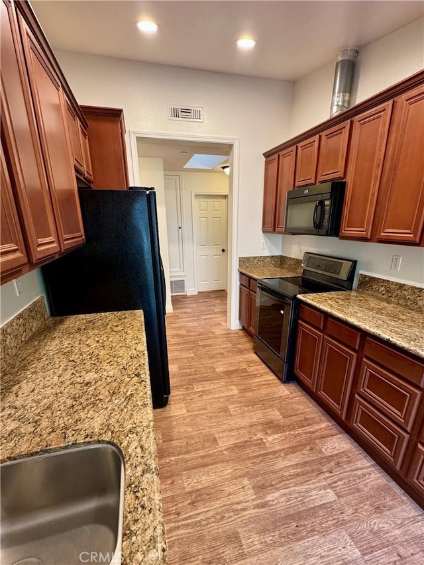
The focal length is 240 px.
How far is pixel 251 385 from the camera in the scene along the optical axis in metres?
2.41

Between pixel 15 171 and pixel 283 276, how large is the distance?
2.58 metres

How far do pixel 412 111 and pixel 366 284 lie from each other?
4.24 feet

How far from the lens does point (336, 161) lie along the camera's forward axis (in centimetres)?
211

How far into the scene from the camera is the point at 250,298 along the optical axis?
10.3 feet

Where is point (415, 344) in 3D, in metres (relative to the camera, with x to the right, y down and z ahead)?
(1.10, 0.34, 1.29)

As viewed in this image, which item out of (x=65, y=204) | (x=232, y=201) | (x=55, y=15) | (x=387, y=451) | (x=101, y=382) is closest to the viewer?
(x=101, y=382)

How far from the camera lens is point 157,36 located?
2062mm

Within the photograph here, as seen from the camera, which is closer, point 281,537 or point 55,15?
point 281,537

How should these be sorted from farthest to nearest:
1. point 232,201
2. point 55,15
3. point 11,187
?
1. point 232,201
2. point 55,15
3. point 11,187

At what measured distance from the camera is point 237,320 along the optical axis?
3.62 meters

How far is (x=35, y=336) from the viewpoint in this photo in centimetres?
141

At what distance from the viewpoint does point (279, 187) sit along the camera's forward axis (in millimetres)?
2895

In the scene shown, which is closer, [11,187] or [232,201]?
[11,187]

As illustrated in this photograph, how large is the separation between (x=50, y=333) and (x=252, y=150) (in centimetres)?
297

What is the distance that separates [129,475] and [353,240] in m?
2.26

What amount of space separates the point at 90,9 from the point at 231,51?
120 centimetres

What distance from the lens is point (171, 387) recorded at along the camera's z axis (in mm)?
2414

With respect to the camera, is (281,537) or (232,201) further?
(232,201)

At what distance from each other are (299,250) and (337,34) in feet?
6.55

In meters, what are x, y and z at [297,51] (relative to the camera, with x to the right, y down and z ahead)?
(0.81, -2.18, 2.27)

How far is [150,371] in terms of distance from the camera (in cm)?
202

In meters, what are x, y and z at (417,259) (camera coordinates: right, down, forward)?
(1.53, -0.17, 1.80)
